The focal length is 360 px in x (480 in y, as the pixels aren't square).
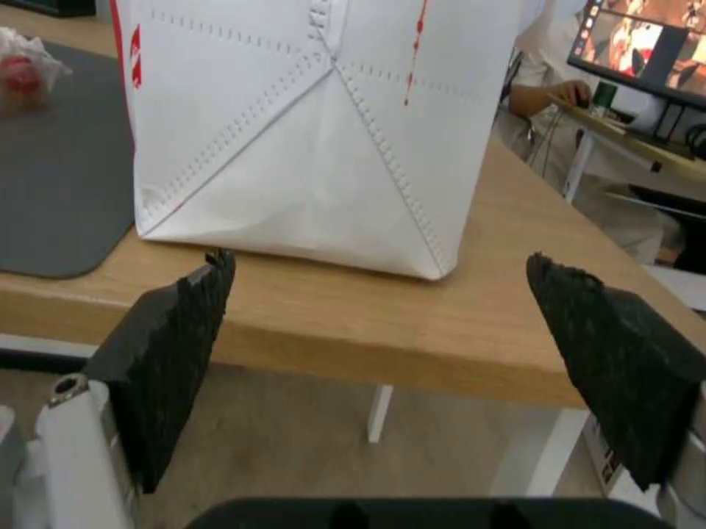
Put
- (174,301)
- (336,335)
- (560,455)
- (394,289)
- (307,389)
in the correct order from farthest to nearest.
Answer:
(307,389), (560,455), (394,289), (336,335), (174,301)

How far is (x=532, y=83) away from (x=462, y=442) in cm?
128.7

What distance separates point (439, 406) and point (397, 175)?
117.3 cm

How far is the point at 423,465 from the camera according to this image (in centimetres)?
109.2

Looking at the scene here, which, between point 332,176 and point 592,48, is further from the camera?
point 592,48

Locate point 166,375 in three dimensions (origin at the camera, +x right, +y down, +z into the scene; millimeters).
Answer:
(-45, 20, 86)

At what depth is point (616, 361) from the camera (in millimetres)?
88

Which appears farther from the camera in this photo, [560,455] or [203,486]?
[203,486]

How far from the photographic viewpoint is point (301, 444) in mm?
1067

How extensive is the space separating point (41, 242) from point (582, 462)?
4.757ft

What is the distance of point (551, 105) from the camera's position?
4.619ft

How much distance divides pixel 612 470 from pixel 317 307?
4.210ft

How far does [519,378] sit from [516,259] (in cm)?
11.9

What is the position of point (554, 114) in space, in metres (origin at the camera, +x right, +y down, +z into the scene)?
(0.784, -0.440, 1.399)

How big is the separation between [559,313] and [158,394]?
0.366 ft

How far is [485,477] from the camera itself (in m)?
1.107

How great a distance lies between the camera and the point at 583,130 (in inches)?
45.70

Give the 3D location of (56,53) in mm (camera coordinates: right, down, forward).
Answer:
(-388, -207, 464)

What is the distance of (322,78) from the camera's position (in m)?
0.187

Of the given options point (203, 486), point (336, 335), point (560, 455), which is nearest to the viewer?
point (336, 335)

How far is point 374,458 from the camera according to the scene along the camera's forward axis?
108.0 cm

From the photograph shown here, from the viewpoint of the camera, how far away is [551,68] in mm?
1622
